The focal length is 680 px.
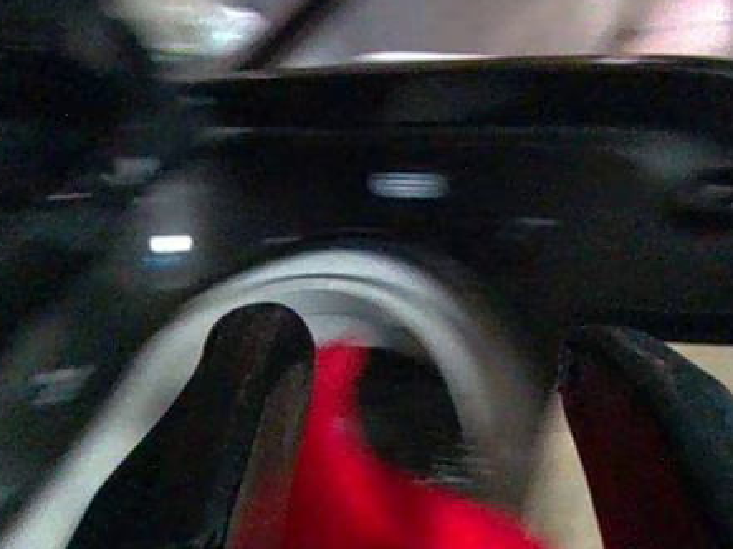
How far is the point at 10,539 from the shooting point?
448 millimetres

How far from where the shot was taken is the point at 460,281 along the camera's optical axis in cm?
42.2

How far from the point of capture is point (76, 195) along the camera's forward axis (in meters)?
0.423

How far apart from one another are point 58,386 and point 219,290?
0.134m

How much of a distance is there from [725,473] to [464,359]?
0.368 m

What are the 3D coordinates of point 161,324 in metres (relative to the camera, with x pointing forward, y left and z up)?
(0.511, 0.155, -0.039)

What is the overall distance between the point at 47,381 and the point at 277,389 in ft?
1.406

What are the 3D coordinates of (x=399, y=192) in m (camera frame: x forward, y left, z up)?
(0.433, -0.022, 0.052)

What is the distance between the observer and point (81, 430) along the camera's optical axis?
48.1 centimetres

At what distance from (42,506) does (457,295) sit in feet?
1.046

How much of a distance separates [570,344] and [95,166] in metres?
0.388

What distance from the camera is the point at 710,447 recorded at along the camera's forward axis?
6.6 cm

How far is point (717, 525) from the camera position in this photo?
0.061 m

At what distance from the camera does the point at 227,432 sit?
69 millimetres

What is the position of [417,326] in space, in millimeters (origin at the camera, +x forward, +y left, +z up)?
(482, -37, -38)

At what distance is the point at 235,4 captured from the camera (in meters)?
0.916

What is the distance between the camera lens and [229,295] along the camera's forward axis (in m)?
0.530

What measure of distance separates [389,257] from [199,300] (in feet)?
0.513
